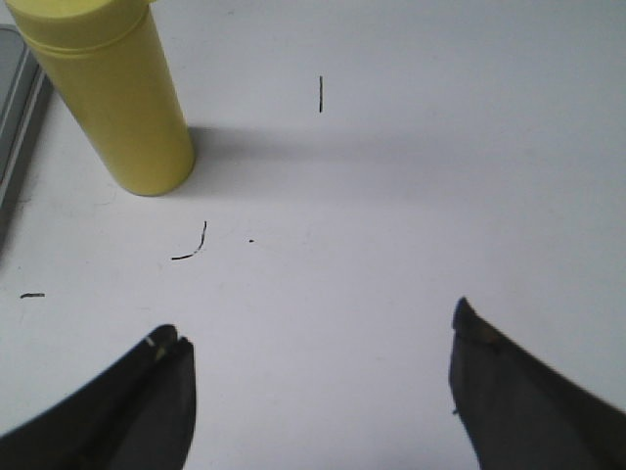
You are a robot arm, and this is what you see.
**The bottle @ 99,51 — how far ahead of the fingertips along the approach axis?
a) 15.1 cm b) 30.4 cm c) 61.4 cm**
a

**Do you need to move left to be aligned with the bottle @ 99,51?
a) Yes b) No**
a

